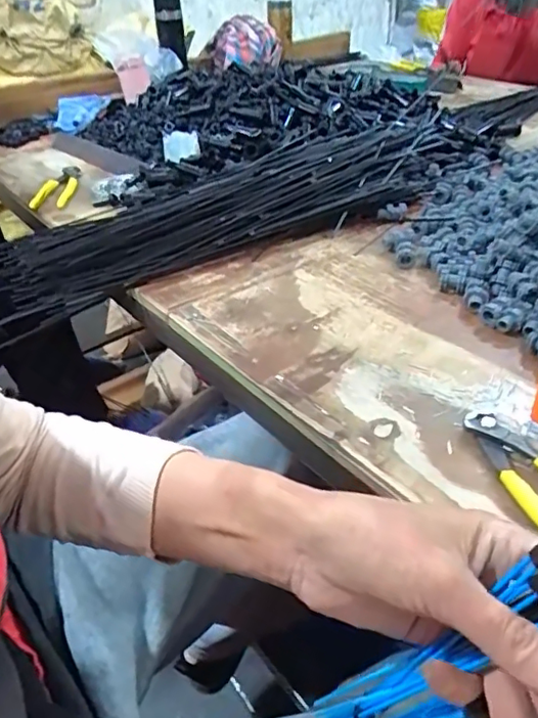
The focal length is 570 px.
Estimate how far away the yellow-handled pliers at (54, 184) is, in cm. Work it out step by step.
Edges: (74, 166), (36, 211)
Physical size across the line of sight ≈ 9.6 cm
Apparent size = √((74 - 36)² + (211 - 166)²) = 59 px
Depth = focal length · physical size / apparent size = 570 · 9.6 / 59 = 92.7 cm
